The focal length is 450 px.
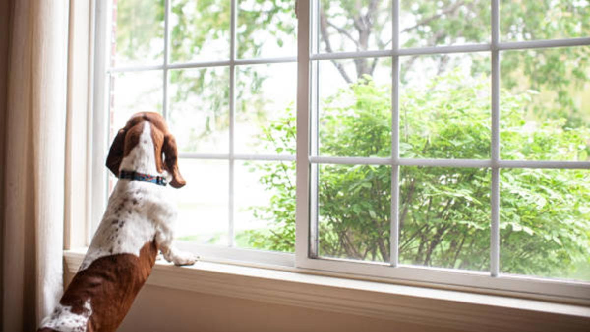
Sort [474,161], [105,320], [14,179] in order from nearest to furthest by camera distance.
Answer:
[105,320] < [474,161] < [14,179]

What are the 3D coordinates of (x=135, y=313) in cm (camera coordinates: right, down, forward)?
(-62, 57, 177)

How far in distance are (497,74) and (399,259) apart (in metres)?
0.66

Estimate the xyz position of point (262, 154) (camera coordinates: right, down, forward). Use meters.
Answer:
(-0.13, -0.04, 1.76)

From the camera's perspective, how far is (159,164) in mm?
1391

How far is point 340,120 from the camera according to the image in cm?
162

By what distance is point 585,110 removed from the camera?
4.45 ft

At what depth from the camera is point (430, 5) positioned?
4.98 ft

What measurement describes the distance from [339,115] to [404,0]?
444 millimetres

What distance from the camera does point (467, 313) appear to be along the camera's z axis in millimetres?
1267

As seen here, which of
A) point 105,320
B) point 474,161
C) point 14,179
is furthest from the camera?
point 14,179

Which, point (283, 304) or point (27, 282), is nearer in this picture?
point (283, 304)

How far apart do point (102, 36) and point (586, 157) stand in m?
1.90

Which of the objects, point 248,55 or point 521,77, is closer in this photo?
point 521,77

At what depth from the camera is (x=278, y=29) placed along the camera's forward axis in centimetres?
174

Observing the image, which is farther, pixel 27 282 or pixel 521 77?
pixel 27 282

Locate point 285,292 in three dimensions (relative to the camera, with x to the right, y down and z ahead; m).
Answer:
(-0.03, 0.41, 1.48)

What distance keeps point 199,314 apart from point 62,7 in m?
1.28

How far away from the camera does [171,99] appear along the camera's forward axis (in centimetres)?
193

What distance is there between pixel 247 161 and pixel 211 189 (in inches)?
7.9

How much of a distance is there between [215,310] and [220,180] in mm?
508

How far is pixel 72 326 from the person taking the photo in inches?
43.4

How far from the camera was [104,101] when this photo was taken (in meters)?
1.99
